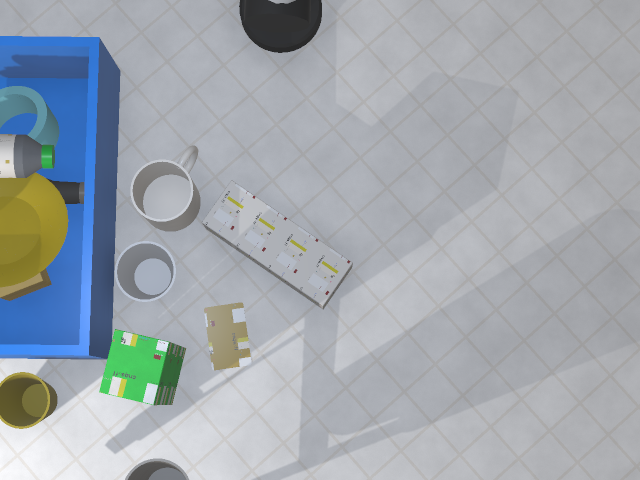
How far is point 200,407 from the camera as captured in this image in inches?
69.38

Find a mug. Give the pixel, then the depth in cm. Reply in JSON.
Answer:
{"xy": [167, 192], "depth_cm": 179.4}

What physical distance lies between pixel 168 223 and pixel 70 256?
166mm

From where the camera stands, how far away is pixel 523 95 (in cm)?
181.3

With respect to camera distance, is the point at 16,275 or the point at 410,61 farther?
the point at 410,61

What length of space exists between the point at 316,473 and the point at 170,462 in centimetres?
28.2

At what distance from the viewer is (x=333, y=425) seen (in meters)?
1.76

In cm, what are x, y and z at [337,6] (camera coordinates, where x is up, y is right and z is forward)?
(32.6, 2.4, 182.9)

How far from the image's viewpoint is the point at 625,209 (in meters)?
1.79

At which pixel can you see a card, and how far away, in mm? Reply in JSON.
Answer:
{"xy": [227, 336], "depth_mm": 1773}

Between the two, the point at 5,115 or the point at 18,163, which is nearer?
the point at 18,163

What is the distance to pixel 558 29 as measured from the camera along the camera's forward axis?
1.82m

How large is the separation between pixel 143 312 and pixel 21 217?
20.8 centimetres

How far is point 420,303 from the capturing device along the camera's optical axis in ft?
5.83

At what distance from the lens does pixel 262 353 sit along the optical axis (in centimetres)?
177.1

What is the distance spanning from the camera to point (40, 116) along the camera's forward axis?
170.2 cm

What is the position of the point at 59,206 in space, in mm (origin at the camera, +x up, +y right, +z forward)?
(44, -341, 1713)

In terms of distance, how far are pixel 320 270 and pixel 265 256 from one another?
0.07 metres
